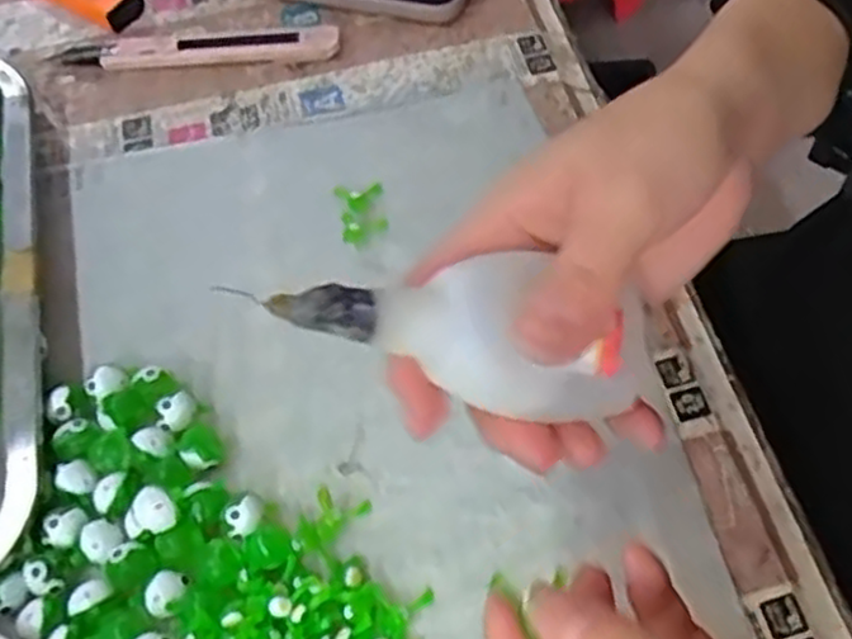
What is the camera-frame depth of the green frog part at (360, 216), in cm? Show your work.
Opposite edges: (348, 187), (357, 249)
Physical size parallel to the image plane ≈ 2.7 cm
Size in pixels = √((357 - 348)² + (249 - 187)²) = 63 px
Focal length ≈ 870 px
Depth = focal length · physical size / size in pixels = 870 · 2.7 / 63 = 37.3 cm
